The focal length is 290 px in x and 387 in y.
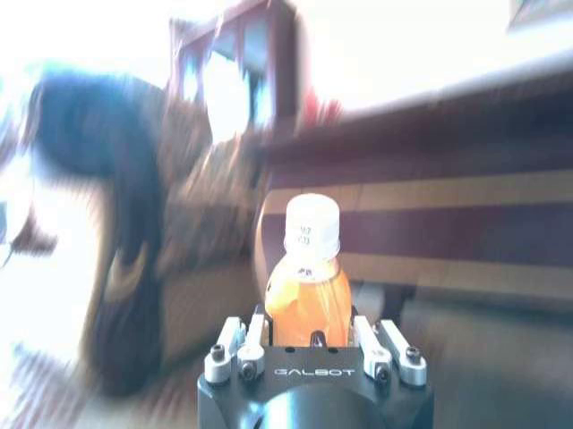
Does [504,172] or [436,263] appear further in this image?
[436,263]

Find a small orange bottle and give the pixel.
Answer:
(306, 273)

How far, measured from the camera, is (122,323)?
2.559ft

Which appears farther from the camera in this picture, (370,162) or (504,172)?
(370,162)

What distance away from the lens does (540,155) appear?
0.371m

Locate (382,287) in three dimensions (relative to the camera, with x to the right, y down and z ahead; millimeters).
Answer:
(156, 90, 500)

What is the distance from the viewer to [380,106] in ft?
1.537

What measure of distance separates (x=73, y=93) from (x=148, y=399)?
0.587m

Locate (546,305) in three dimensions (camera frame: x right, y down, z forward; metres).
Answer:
(0.335, 0.086, 0.382)

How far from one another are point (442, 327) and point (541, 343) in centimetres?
11.9

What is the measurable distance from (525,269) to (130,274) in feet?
2.803

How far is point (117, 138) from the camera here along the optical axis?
30.54 inches

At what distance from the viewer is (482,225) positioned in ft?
1.333

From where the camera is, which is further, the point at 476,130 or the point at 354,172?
the point at 354,172

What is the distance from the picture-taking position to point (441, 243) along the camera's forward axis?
0.439 meters

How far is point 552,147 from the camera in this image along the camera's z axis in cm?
36.4

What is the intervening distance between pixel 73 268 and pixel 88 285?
0.077 meters

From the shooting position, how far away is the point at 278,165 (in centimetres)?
60.5
